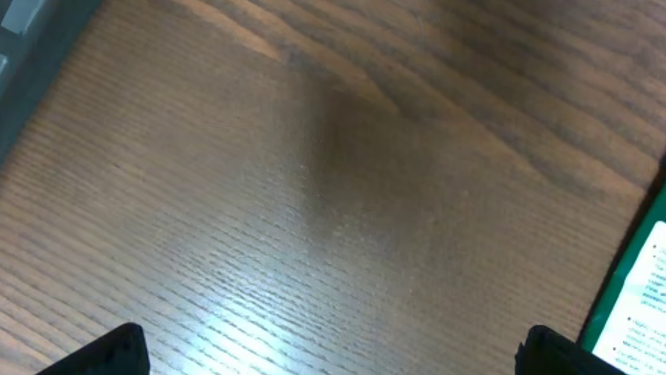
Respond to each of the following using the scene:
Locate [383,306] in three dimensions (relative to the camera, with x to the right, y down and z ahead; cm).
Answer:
(2.4, 5.6, 21.3)

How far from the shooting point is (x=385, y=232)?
0.704ft

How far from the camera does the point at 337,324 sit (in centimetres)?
21.4

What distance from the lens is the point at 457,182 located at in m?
0.215

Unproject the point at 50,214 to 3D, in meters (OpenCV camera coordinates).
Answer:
(-0.139, 0.013, 0.219)

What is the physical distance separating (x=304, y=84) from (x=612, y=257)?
0.550ft

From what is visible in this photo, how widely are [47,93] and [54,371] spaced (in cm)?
19.5

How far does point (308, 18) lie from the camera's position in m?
0.219

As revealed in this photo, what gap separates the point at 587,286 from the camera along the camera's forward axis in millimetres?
211

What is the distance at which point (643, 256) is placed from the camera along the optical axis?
207mm

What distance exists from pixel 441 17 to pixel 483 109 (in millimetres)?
49

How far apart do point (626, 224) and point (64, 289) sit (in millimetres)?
272

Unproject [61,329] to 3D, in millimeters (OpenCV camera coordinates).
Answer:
(-133, 70, 217)

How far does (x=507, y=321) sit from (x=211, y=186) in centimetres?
15.4

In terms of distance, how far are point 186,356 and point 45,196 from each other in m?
0.105

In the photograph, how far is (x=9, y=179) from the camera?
0.721 feet

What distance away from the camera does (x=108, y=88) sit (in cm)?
22.0

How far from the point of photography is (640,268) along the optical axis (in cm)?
20.7
